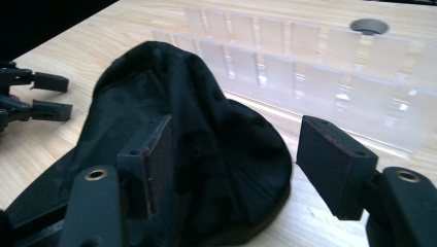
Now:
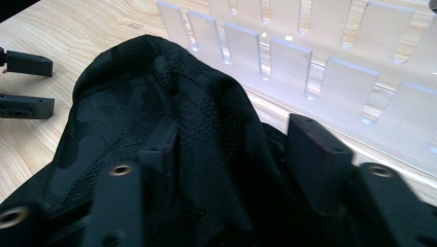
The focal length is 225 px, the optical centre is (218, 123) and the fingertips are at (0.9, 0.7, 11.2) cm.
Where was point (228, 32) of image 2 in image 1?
[203, 48]
